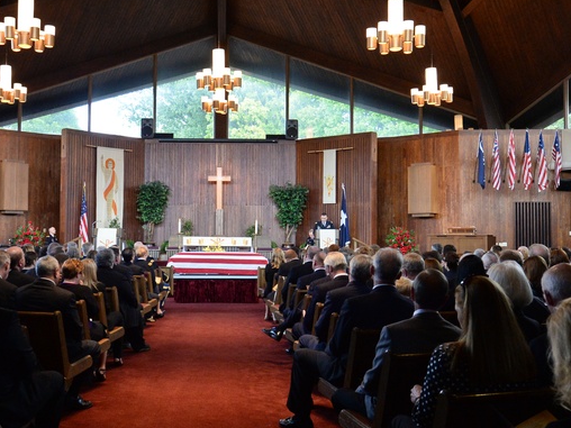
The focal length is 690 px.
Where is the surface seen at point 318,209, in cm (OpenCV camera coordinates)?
(78, -11, 1676)

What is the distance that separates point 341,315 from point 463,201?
11376mm

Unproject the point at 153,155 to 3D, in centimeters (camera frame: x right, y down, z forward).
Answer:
(-328, -145, 1692)

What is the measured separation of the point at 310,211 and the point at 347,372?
13280 millimetres

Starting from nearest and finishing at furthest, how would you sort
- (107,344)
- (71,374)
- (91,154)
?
1. (71,374)
2. (107,344)
3. (91,154)

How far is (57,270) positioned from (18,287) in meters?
0.38

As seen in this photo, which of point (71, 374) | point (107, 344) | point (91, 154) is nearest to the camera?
point (71, 374)

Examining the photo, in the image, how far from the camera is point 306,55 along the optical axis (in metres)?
17.4

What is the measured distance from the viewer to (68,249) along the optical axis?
255 inches

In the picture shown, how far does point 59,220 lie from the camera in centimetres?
1556

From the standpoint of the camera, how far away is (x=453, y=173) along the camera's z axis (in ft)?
48.8

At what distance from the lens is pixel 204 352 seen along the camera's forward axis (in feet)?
22.4

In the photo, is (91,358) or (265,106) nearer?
(91,358)

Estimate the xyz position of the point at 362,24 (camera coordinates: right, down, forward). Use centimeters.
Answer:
(169, -423, 1550)

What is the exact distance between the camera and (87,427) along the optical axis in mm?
4195

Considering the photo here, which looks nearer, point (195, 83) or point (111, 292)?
point (111, 292)

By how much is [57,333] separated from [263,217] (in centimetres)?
1324

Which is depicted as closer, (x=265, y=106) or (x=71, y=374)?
(x=71, y=374)

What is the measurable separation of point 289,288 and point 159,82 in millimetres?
11424

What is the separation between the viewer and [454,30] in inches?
526

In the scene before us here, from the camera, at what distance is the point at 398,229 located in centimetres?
1494

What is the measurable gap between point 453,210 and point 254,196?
4.89m

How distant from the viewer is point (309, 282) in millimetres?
6733
